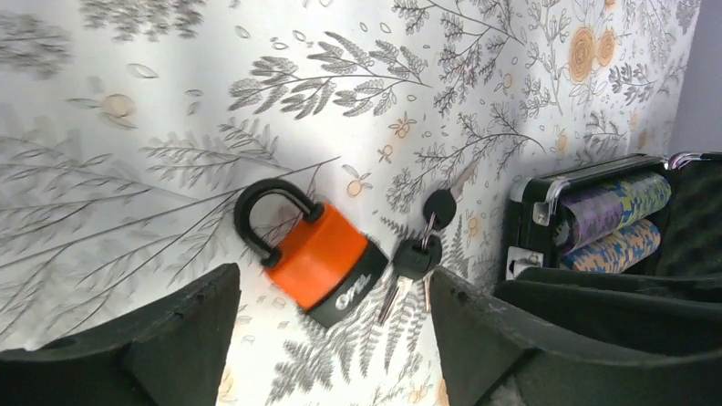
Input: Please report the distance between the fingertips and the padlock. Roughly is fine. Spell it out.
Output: Two centimetres
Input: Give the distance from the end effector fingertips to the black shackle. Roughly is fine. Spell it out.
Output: Four centimetres
